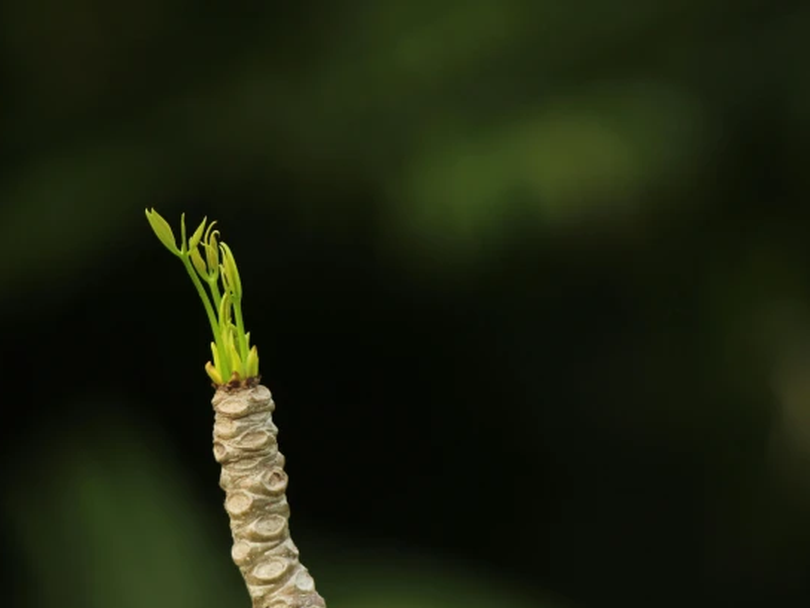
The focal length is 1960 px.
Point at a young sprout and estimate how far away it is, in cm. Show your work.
Pixel: (214, 301)
Endpoints: (182, 216), (245, 381)
Apparent span = √((245 − 182)² + (381 − 216)²) = 177 px
True span ≈ 4.5 cm
Distance = focal length × true span / apparent span = 1960 × 4.5 / 177 = 49.8 cm
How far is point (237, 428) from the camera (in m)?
0.495
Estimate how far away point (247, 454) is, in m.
0.495
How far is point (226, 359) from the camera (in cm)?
49.7
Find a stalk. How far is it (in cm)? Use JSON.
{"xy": [271, 522], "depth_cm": 49.6}
